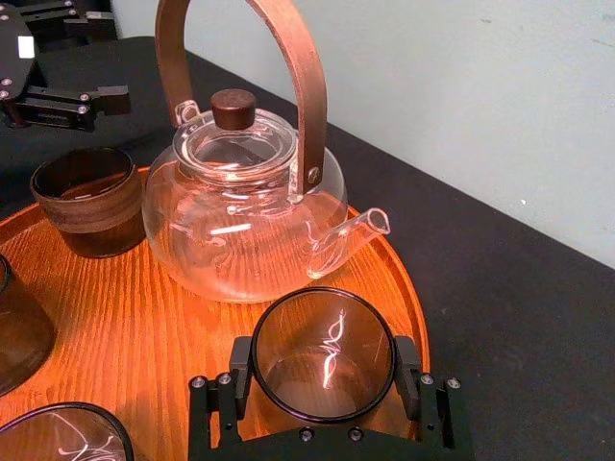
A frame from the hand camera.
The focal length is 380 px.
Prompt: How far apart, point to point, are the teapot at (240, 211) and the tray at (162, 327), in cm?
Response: Looks like 9.6 cm.

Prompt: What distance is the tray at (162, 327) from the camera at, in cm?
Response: Approximately 24.7 cm.

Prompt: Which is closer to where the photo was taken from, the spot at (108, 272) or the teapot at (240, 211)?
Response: Looks like the teapot at (240, 211).

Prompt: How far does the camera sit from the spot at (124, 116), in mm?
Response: Roughly 472 mm from the viewpoint.

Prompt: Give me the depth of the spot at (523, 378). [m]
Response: I'd say 0.229 m.

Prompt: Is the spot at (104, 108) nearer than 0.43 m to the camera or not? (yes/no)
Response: yes

